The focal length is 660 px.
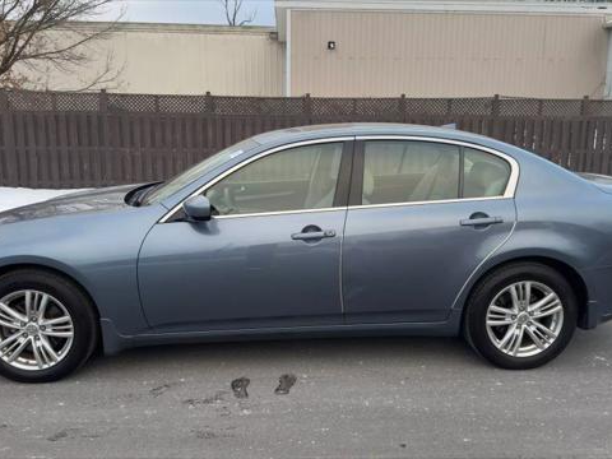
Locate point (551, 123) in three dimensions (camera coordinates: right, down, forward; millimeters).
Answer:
(4570, -1983, 12247)

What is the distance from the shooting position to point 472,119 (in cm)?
1212

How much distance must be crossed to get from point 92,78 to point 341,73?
8.66 m

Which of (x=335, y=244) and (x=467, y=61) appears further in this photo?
(x=467, y=61)

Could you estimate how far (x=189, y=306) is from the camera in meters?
3.95

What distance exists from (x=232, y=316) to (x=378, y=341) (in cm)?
127

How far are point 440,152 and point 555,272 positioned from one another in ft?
3.47

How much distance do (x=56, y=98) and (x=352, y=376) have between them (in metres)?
9.11

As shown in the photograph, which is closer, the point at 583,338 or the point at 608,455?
the point at 608,455

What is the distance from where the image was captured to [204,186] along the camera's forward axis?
4.00m

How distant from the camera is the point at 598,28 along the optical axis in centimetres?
1753

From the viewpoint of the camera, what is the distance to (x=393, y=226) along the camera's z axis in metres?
4.01

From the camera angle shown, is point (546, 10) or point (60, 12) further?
point (546, 10)

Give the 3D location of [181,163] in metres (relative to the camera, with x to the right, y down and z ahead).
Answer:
(-2.23, -1.18, 11.73)

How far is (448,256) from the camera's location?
4042 millimetres

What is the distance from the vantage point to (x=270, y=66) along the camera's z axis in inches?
850

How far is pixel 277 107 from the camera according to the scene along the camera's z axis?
463 inches

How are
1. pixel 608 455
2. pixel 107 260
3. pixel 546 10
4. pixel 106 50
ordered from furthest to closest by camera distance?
pixel 106 50, pixel 546 10, pixel 107 260, pixel 608 455

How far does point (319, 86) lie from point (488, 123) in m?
6.17

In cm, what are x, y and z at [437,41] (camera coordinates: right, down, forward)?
(340, -485, 1695)

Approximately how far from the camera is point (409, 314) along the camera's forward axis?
13.6 feet

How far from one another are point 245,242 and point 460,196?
54.9 inches

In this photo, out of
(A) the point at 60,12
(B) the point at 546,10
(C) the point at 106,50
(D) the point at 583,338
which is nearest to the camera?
(D) the point at 583,338
